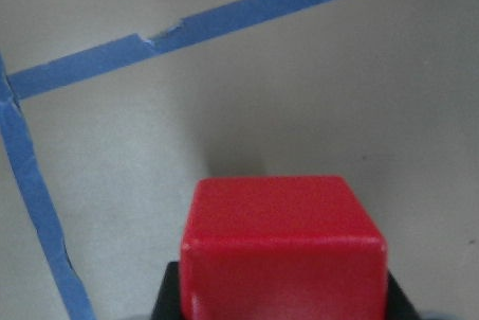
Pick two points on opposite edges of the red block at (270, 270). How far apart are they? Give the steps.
Physical span ≈ 5.0 cm
Edge pixels: (180, 270), (386, 270)
Span in the image = 386 - 180 = 206 px
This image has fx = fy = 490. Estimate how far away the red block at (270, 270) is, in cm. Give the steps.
Depth = focal length * physical span / span in the image = 490 * 5.0 / 206 = 11.9 cm
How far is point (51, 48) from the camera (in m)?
0.176
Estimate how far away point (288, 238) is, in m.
0.117
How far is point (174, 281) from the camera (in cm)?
14.0
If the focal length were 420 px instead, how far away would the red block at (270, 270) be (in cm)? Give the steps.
Depth = focal length * physical span / span in the image = 420 * 5.0 / 206 = 10.2 cm
